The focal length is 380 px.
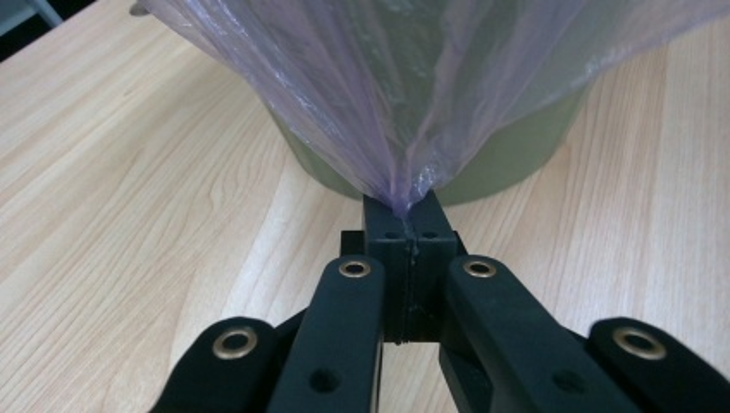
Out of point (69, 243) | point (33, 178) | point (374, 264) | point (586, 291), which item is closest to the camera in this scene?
point (374, 264)

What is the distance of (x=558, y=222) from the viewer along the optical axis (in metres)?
0.158

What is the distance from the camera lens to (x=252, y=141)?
221 millimetres

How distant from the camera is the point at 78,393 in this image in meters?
0.149

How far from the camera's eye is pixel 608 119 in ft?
0.621

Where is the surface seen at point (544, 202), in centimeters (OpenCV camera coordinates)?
(8.0, -0.2, 16.6)

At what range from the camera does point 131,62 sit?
12.04 inches

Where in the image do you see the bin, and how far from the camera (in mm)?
(532, 147), 156 mm

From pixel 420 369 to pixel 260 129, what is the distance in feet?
0.534

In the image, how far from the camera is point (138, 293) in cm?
17.2

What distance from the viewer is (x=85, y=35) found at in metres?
0.354

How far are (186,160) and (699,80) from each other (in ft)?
0.937

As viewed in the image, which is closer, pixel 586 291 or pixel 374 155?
pixel 374 155

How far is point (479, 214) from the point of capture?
16.7 centimetres

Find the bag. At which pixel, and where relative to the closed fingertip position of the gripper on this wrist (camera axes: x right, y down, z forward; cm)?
(405,85), offset (0.1, -4.0, -1.5)

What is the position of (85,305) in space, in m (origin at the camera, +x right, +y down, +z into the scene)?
(-0.130, 0.046, 0.172)

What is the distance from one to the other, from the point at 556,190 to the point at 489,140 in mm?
50

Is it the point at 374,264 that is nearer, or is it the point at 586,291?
the point at 374,264

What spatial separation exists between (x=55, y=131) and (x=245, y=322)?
290 millimetres
